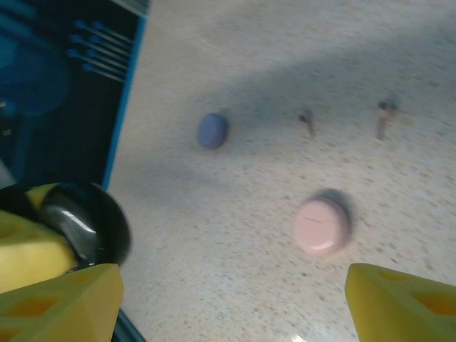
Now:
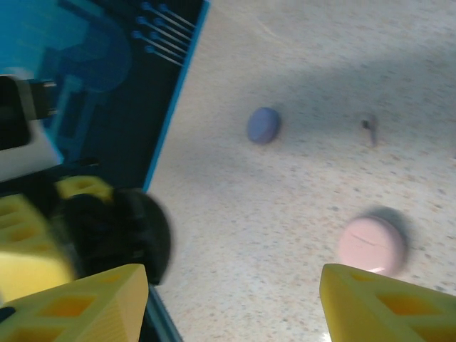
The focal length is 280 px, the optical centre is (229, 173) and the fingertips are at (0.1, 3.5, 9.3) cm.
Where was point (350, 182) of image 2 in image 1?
[296, 171]
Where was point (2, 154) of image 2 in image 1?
out of view
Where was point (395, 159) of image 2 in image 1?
[330, 145]
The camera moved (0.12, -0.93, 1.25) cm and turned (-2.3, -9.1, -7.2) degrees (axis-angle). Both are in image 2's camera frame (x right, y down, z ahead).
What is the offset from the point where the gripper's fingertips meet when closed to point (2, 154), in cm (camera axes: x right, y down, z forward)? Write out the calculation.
Same point in image 1: out of view, so can't triangulate
Depth by eye ≈ 15.9 cm
Right of the camera ≈ -13.1 cm
Down from the camera ≈ -1.1 cm
From the fingertips = (right, down, depth) - fingertips = (-13.1, -1.1, 15.9) - (0.1, 3.5, 9.3) = (-13.2, -4.6, 6.6) cm
Between the fingers? no
